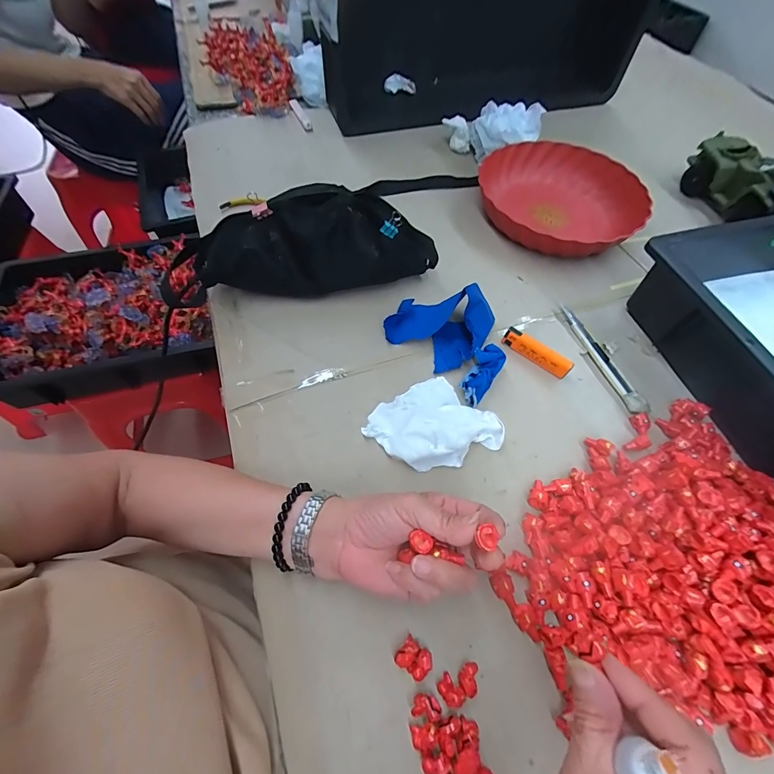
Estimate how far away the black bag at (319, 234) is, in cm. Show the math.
Edge pixels: (161, 294), (477, 182)
Physical size across the view ≈ 40.7 cm
Size in the image = √((477 − 161)² + (294 − 182)²) = 335 px
Focal length ≈ 370 px
Depth = focal length × physical size / size in the image = 370 × 40.7 / 335 = 45.0 cm
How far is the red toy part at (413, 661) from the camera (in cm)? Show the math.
Edge pixels: (398, 647), (429, 672)
Physical size across the view ≈ 3.0 cm
Size in the image = √((429 − 398)² + (672 − 647)²) = 40 px
Depth = focal length × physical size / size in the image = 370 × 3.0 / 40 = 27.8 cm
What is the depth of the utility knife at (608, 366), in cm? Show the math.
Edge pixels: (559, 308), (645, 413)
Physical size across the view ≈ 16.0 cm
Size in the image = √((645 − 559)² + (413 − 308)²) = 136 px
Depth = focal length × physical size / size in the image = 370 × 16.0 / 136 = 43.5 cm
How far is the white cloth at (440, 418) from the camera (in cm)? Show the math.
Edge pixels: (410, 386), (499, 449)
Physical size across the view ≈ 10.8 cm
Size in the image = √((499 − 410)² + (449 − 386)²) = 109 px
Depth = focal length × physical size / size in the image = 370 × 10.8 / 109 = 36.7 cm
